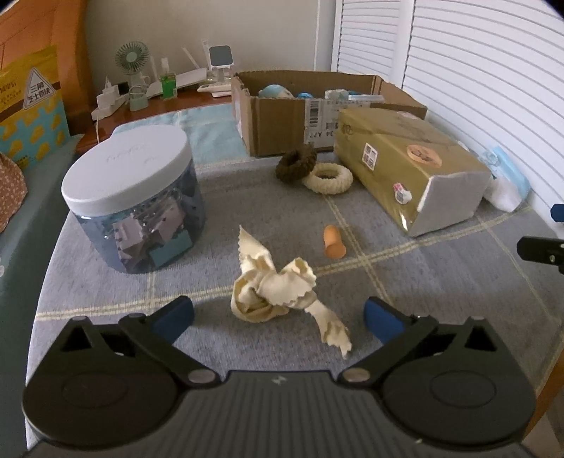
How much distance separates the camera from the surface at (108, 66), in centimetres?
63 centimetres or so.
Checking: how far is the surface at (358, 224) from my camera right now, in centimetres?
20 centimetres or so.
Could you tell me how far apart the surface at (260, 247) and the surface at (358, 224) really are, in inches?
Somewhere around 3 inches.
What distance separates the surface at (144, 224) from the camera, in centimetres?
15 centimetres from the camera.
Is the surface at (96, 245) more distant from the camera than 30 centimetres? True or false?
False
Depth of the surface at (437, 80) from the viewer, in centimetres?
Roughly 37 centimetres from the viewpoint.
